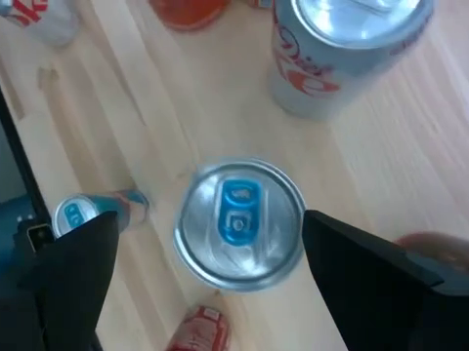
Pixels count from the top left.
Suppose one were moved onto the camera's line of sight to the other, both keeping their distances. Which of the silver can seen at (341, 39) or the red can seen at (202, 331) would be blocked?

the red can

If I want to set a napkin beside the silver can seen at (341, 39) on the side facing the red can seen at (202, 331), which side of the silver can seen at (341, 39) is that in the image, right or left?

left

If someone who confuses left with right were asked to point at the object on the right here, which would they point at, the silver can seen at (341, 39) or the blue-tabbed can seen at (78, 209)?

the blue-tabbed can

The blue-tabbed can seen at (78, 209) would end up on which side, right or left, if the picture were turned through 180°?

right

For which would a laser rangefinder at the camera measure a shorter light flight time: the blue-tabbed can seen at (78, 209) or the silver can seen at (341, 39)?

the silver can

